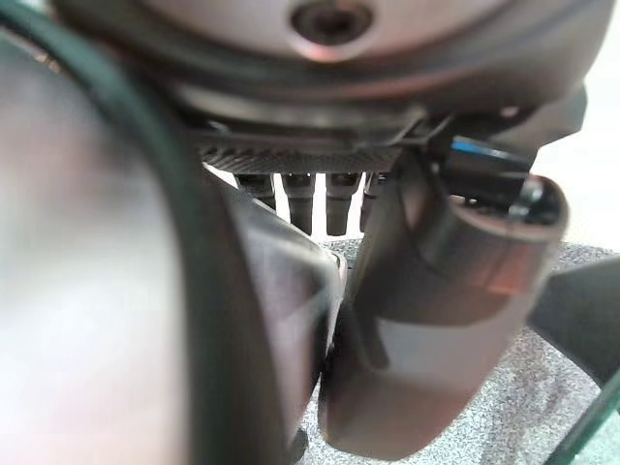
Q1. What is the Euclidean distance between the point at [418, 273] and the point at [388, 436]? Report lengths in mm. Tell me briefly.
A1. I'd say 54 millimeters.

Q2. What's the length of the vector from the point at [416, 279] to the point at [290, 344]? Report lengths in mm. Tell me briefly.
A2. 35 millimeters or so.

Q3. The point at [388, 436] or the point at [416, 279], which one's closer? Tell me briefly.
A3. Should be the point at [416, 279].

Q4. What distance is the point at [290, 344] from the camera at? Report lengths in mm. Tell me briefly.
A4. It's roughly 74 millimeters from the lens.

